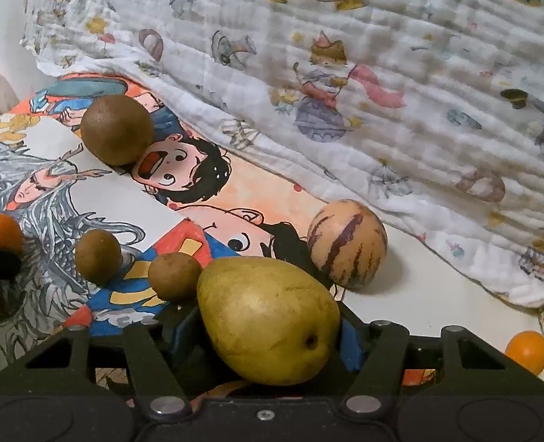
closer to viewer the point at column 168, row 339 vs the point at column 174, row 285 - the point at column 168, row 339
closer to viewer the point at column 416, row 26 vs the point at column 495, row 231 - the point at column 416, row 26
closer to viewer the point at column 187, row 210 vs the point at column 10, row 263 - the point at column 10, row 263
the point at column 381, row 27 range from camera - 18.0 cm
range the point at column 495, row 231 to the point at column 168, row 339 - 23.9 cm
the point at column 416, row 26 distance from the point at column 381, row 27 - 2.3 cm
